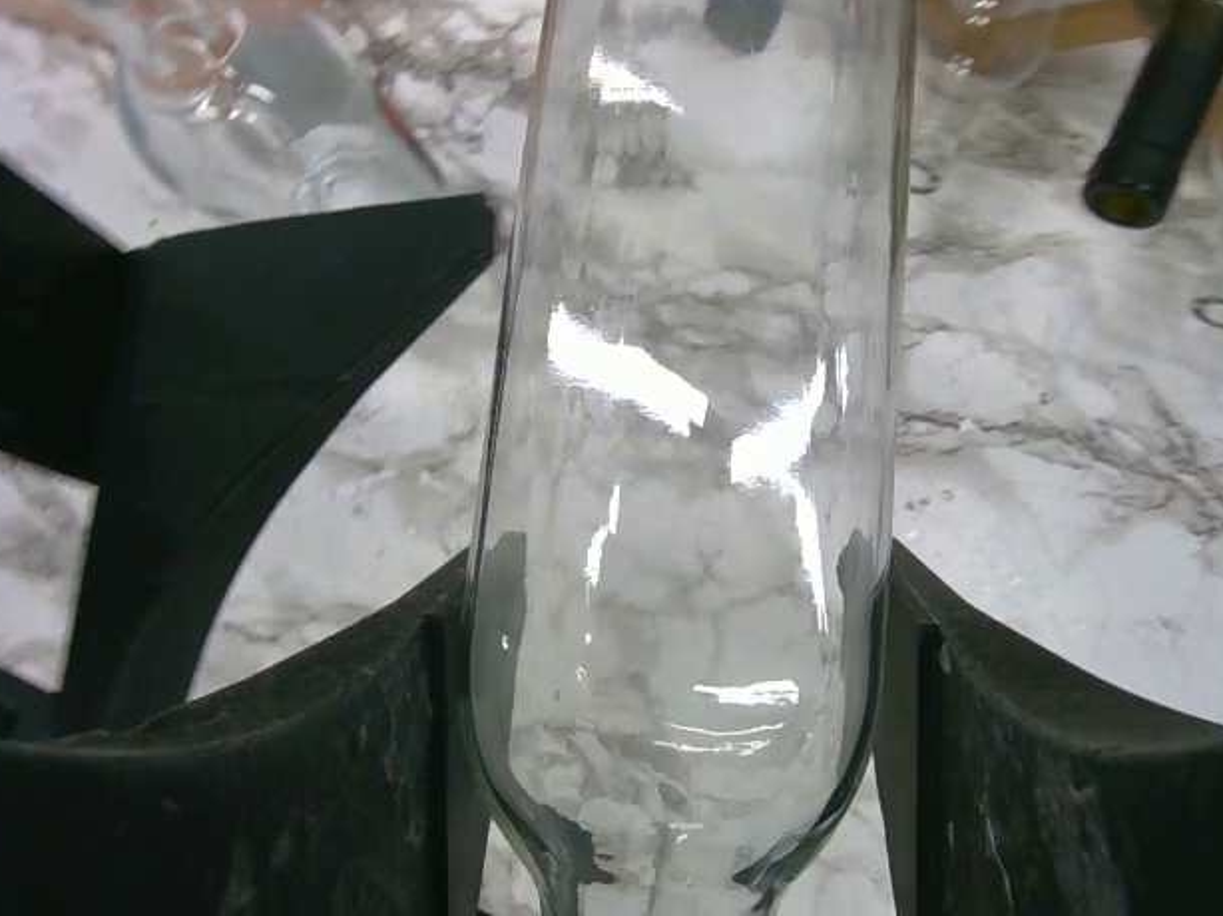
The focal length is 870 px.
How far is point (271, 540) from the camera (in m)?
0.44
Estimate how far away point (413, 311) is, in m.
0.16
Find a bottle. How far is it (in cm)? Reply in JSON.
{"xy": [245, 100], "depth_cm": 31.2}
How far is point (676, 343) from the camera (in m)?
0.11
